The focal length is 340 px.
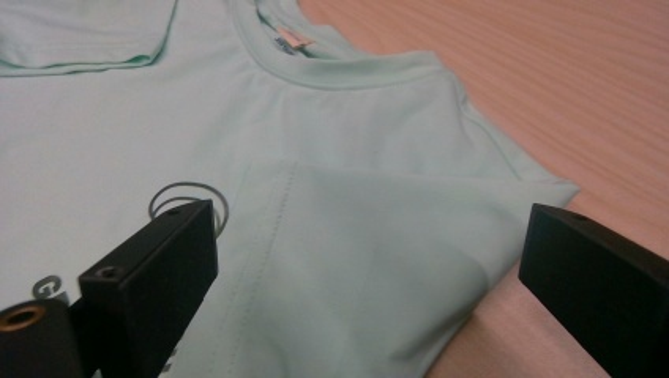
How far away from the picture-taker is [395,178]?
0.139 metres

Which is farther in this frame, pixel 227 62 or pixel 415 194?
pixel 227 62

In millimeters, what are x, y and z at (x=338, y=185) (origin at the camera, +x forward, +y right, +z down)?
(138, 2, -2)

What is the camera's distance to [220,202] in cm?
13.6

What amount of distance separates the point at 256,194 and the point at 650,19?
0.765 ft

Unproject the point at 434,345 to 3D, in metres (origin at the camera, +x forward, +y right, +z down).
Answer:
(0.107, 0.032, 0.049)

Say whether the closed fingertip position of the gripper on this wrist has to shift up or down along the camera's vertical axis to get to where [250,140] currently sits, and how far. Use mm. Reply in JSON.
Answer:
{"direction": "up", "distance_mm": 28}

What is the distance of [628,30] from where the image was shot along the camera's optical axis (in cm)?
18.5

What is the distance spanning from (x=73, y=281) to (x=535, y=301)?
16.0 centimetres

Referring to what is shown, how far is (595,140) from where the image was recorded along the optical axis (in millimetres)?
147

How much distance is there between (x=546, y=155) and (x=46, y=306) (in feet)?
0.542

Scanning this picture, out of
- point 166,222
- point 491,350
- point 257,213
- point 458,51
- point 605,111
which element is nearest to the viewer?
point 166,222

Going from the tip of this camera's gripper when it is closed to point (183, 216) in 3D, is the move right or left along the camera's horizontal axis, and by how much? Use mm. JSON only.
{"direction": "left", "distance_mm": 42}

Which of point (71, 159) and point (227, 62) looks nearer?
point (71, 159)

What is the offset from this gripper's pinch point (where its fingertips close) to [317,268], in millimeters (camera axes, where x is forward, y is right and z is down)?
(8, -14, 22)

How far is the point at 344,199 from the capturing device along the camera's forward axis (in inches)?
5.31

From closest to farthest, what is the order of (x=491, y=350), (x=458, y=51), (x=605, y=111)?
1. (x=491, y=350)
2. (x=605, y=111)
3. (x=458, y=51)

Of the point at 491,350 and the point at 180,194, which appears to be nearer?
the point at 491,350

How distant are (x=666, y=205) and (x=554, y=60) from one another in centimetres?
8.5

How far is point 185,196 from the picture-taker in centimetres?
13.8

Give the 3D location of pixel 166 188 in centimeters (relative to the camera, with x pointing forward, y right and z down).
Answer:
(14.0, -6.9, 0.0)

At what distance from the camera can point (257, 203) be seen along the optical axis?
0.135 meters

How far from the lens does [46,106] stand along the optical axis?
0.168m

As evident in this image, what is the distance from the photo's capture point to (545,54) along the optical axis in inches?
6.94

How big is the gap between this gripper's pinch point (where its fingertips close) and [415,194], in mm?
33

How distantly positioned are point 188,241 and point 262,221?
0.058m
